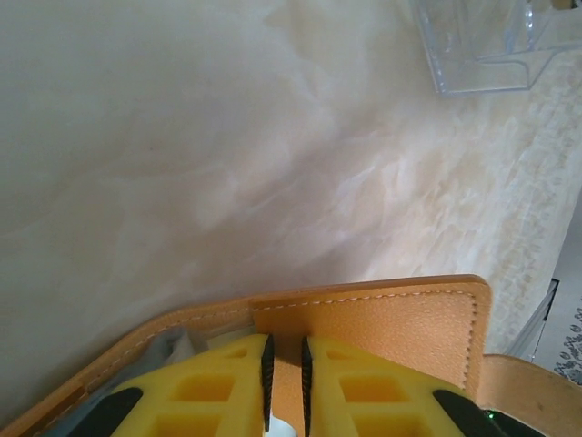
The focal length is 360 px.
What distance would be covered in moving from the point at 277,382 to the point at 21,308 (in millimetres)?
61

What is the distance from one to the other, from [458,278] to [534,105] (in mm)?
214

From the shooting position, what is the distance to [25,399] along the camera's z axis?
0.071m

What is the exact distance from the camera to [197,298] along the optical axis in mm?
93

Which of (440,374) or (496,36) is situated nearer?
(440,374)

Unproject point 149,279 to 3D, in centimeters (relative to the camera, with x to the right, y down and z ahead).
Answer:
(-3.1, 1.3, 8.2)

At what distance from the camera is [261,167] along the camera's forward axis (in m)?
0.095

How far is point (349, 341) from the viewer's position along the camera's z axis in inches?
3.59

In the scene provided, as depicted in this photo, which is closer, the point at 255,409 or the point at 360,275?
the point at 255,409

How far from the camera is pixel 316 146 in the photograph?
10.6 cm

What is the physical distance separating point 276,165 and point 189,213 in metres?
0.028

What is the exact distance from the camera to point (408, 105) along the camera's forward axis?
0.134m

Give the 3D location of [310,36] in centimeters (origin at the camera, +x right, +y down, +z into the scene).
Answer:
(0.7, -4.8, 9.3)

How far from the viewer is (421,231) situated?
173 mm

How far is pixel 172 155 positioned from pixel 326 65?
51 mm

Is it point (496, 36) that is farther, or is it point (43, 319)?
point (496, 36)

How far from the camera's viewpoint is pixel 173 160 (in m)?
0.078

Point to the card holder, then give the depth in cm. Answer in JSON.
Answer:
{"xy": [382, 328], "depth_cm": 9.0}
